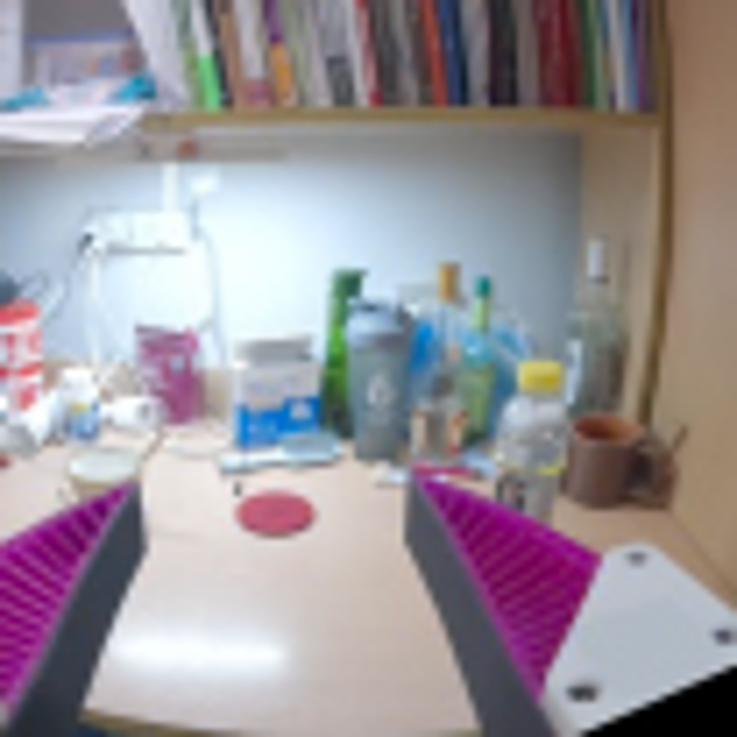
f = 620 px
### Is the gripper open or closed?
The gripper is open.

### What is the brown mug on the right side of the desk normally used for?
Holding drinks

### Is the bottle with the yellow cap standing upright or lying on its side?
It is standing upright.

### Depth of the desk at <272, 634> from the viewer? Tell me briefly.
The desk at <272, 634> sits 53.9 centimeters from the camera.

